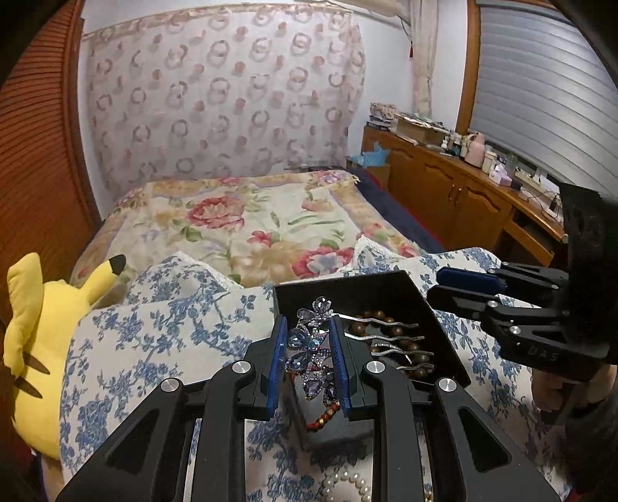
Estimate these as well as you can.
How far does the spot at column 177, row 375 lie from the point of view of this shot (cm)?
17.4 centimeters.
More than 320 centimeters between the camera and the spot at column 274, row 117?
No.
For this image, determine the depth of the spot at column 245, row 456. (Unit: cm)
13.2 centimeters.
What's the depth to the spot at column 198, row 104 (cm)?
135.6 centimeters.
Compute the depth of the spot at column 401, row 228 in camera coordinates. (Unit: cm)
95.0 centimeters.
